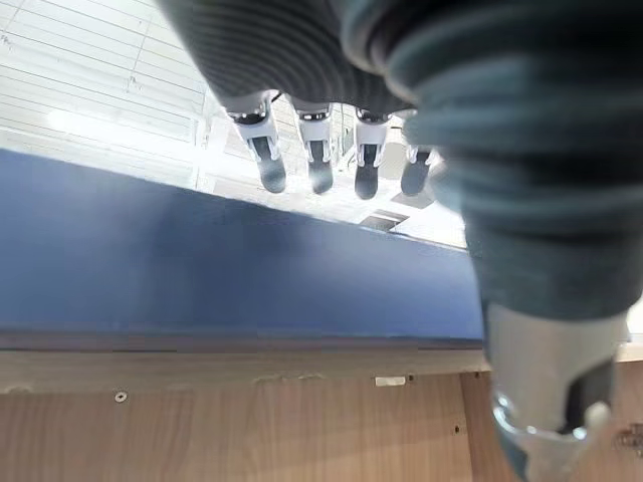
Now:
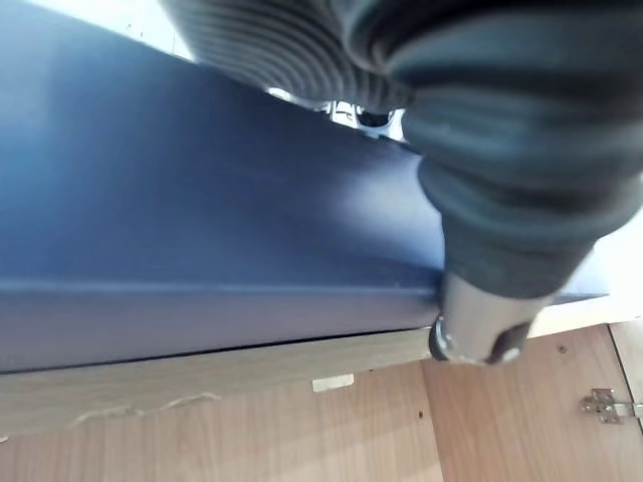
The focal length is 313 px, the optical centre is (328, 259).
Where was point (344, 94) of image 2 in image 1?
on the gripper
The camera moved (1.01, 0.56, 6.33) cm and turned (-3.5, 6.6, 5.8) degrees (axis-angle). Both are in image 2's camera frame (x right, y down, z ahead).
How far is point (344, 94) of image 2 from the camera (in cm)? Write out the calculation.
In image 1: it moves with the camera, so can't triangulate
Estimated depth ≈ 8.4 cm
